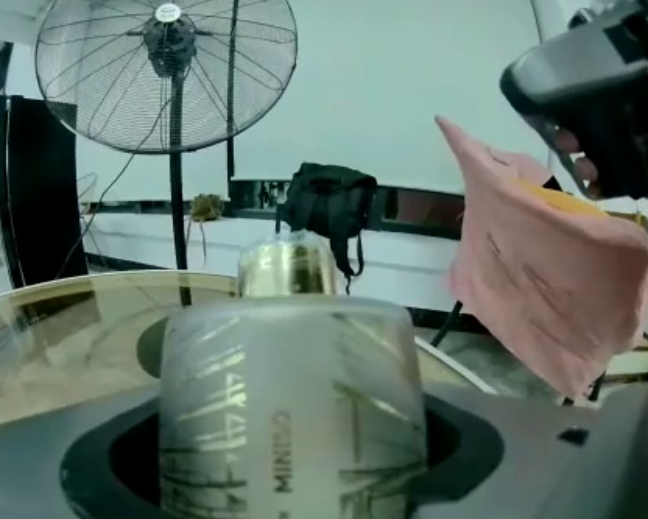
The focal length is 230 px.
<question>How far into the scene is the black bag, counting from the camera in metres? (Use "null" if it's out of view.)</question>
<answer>0.998 metres</answer>
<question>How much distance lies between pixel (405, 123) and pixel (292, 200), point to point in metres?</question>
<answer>0.685 metres</answer>
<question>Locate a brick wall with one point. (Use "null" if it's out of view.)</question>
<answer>null</answer>
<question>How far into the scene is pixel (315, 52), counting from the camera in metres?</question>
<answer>1.010 metres</answer>
